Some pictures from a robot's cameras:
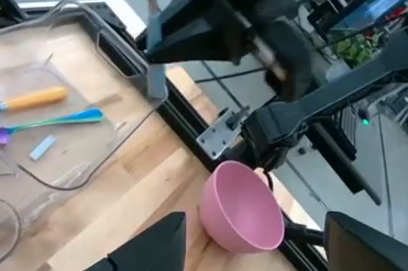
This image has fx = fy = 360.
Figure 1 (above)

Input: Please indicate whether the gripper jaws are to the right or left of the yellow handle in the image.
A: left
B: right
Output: B
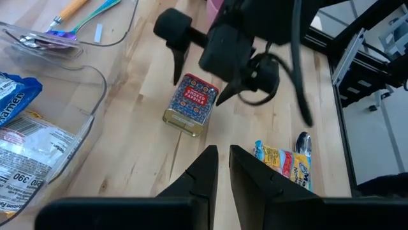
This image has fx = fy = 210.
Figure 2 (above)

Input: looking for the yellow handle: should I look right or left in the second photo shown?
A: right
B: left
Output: B
